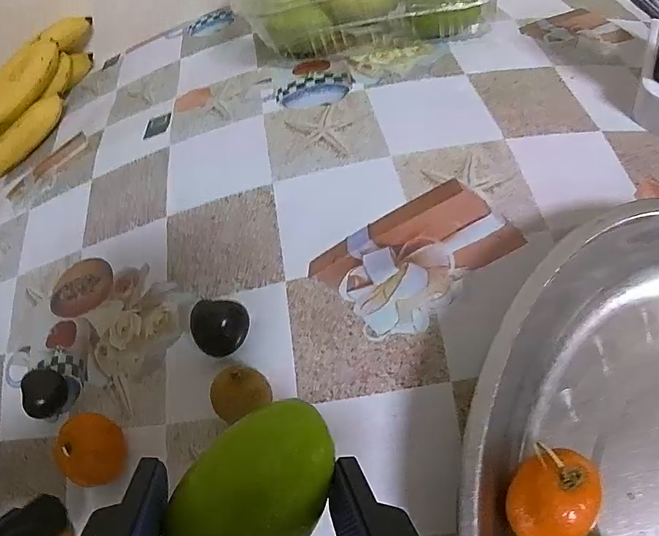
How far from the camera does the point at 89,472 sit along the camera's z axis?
0.16m

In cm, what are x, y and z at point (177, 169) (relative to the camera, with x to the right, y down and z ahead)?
(-9.4, -6.6, 27.0)

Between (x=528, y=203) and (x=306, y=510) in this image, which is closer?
(x=306, y=510)

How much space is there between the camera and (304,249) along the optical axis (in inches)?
8.73

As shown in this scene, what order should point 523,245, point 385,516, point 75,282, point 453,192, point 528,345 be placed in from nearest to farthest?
1. point 385,516
2. point 528,345
3. point 523,245
4. point 453,192
5. point 75,282

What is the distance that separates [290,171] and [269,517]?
0.19 metres

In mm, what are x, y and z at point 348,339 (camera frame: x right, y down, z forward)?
(9, 31, 195)

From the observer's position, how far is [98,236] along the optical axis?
0.860 feet

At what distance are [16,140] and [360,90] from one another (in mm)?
306

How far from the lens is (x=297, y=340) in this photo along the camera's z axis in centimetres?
20.0

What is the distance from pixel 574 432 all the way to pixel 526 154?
143mm

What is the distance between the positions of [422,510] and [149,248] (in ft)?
0.66

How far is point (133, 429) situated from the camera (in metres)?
0.19

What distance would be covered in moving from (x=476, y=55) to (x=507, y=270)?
0.16 metres

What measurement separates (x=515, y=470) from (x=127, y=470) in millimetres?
176

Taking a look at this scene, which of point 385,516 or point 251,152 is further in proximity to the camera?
point 251,152

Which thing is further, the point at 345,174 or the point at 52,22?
the point at 52,22

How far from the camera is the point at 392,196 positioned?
0.739 ft

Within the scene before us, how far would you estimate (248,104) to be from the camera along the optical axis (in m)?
0.28

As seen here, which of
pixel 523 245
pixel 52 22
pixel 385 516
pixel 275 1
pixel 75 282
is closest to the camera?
pixel 385 516

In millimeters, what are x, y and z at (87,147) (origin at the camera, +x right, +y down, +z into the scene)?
(-188, -106, 315)

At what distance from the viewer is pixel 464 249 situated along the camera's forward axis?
8.05 inches

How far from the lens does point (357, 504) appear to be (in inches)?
3.53
